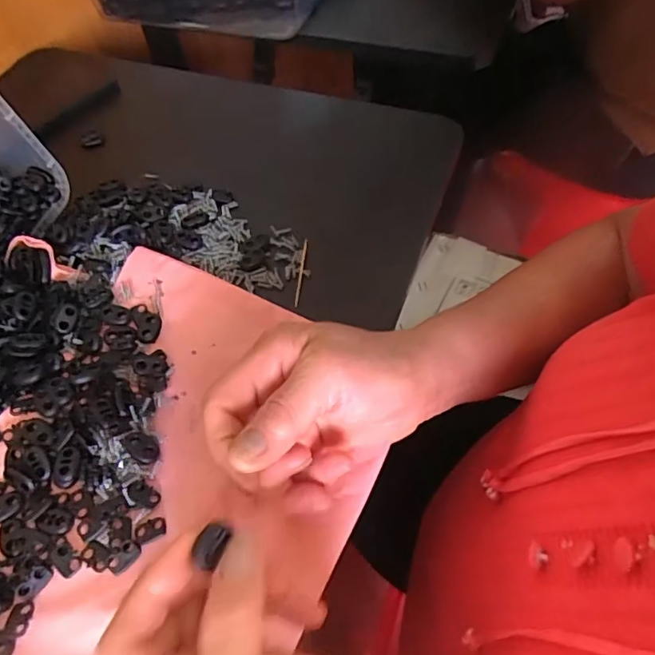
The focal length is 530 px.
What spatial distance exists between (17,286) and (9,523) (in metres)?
0.166

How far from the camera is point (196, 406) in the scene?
13.65 inches

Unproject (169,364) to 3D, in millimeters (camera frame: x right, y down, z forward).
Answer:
(-108, 25, 364)

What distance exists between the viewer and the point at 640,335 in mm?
254

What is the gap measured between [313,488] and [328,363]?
0.251 ft

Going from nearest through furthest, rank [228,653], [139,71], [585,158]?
[228,653] → [139,71] → [585,158]

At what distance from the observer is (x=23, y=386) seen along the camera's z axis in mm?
352

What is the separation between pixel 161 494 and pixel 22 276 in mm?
203

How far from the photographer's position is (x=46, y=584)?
0.293m

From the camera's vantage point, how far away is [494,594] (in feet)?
0.855

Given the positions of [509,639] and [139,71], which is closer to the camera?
[509,639]

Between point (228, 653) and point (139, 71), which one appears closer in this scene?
point (228, 653)

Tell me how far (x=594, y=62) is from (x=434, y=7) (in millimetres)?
248

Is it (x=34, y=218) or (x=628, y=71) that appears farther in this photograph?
(x=628, y=71)

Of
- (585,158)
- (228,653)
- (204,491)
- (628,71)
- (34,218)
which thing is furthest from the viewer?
(585,158)

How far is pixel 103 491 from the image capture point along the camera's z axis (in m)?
0.313

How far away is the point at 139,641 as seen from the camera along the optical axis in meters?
0.202

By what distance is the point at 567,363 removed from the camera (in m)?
0.288

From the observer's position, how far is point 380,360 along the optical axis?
26.4 centimetres

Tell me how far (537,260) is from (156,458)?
0.289m

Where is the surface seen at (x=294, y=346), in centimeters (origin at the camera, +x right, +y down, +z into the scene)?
(-1.7, 0.9, 26.6)

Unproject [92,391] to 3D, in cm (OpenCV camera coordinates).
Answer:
(-15.3, 4.1, 34.6)

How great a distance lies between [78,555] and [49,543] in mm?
18
